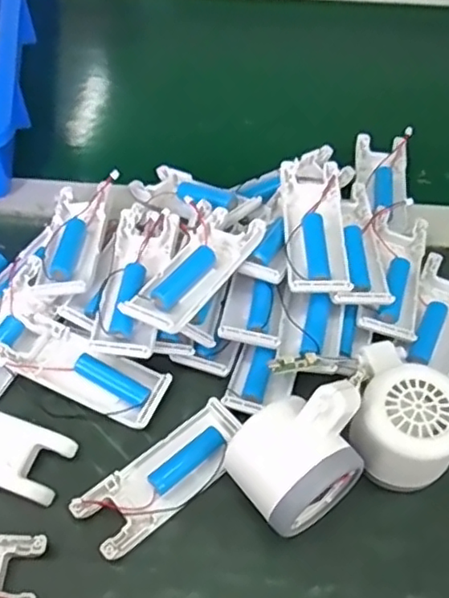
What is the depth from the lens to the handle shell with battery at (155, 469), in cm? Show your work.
Edges: (79, 519), (228, 409)
Real span parallel to the image plane ~ 10.7 cm
Span in pixels = sqrt((228 - 79)**2 + (519 - 409)**2) = 185 px
Focal length ~ 630 px
Distance from the camera = focal length * real span / span in pixels = 630 * 10.7 / 185 = 36.4 cm
